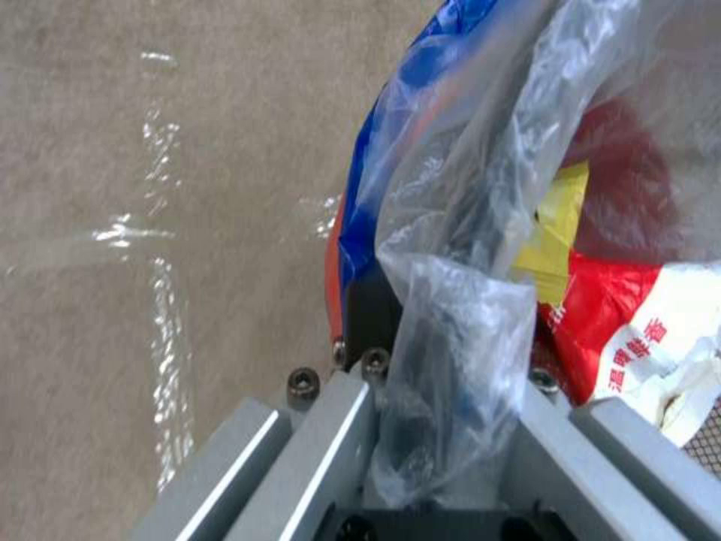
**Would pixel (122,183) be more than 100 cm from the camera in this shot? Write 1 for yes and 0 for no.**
0

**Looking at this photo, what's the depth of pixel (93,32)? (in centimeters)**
49.2 cm

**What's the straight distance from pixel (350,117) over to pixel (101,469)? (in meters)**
0.464 m

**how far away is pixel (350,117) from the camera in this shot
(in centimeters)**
55.2 cm

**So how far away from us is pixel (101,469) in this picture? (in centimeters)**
41.6 cm

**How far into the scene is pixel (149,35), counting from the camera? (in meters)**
0.507 m

